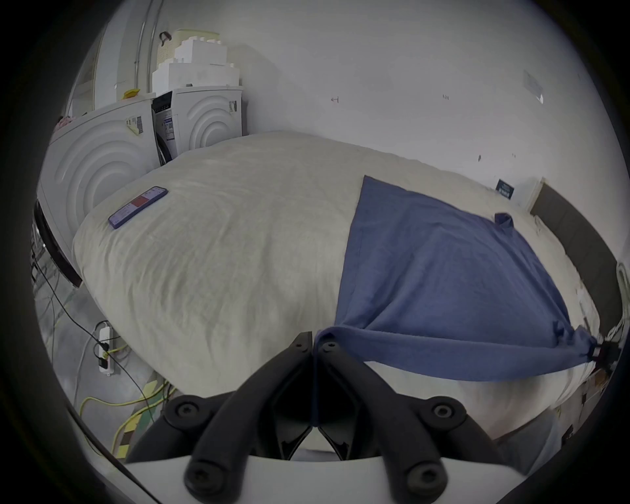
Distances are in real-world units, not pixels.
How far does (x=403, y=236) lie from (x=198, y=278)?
30.2 centimetres

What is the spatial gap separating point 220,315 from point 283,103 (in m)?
1.311

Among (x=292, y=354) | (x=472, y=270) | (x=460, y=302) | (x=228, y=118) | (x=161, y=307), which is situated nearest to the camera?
(x=292, y=354)

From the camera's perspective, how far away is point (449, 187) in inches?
23.05

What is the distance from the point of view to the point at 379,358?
0.458 feet

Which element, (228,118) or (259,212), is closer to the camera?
(259,212)

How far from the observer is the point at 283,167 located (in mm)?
464

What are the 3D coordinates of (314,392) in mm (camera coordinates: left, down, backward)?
(1, 74, -80)

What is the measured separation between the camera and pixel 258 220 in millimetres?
286

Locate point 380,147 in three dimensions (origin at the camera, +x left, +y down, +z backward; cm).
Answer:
(-40.0, -64.8, -98.5)

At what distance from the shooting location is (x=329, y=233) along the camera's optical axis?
0.912 feet

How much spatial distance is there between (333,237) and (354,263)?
57 millimetres

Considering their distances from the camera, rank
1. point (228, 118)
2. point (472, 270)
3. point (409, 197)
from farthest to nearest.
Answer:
1. point (228, 118)
2. point (409, 197)
3. point (472, 270)

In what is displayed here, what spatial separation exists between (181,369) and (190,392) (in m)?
0.025

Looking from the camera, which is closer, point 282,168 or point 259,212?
point 259,212

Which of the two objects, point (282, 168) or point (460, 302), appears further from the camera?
point (282, 168)

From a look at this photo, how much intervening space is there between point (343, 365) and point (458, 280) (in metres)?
0.248

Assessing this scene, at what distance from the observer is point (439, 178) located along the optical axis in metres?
0.661

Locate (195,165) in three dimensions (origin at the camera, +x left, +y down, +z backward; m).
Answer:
(0.377, -0.273, -0.465)

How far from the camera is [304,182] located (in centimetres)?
40.2

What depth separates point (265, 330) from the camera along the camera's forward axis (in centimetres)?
16.4

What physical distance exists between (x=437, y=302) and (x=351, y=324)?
0.120m

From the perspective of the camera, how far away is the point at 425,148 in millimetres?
891
